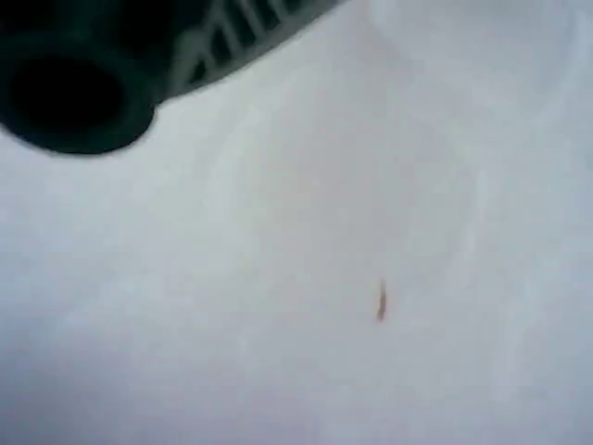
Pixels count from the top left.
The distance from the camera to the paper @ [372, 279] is 8.8 centimetres.
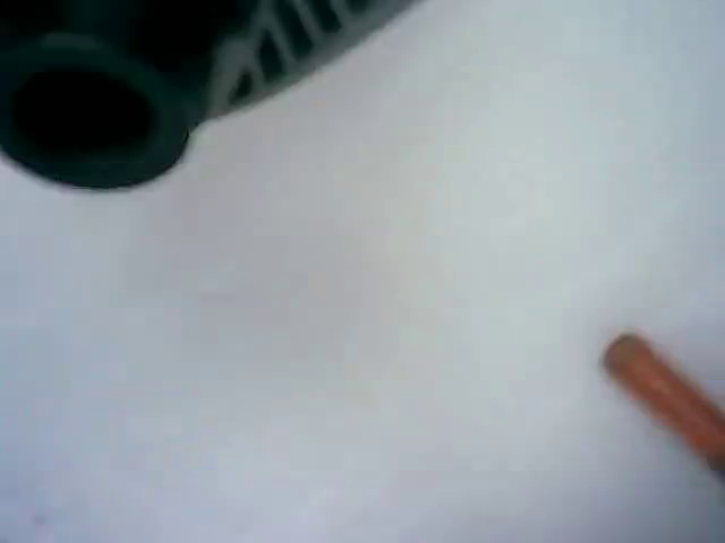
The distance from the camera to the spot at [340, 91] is 9.0 centimetres.
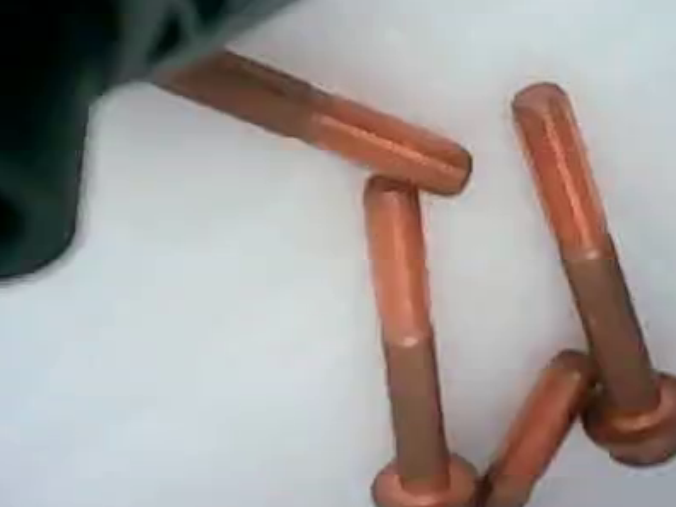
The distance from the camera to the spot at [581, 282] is 14.4 centimetres.
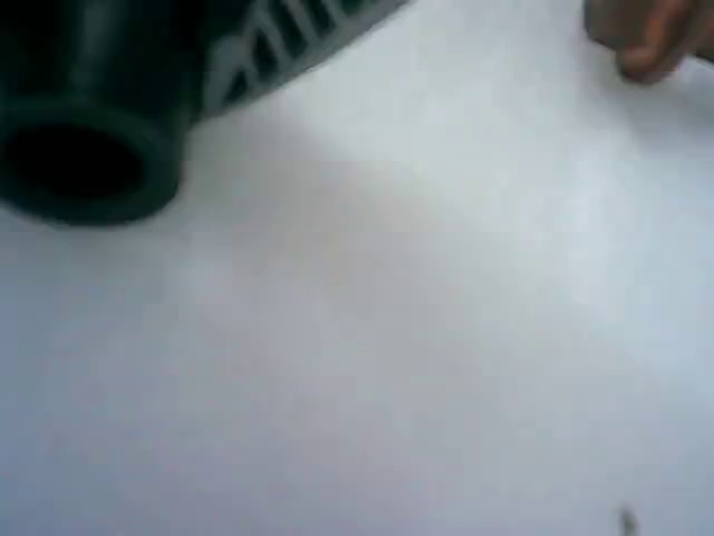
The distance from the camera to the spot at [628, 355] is 3.1 centimetres.
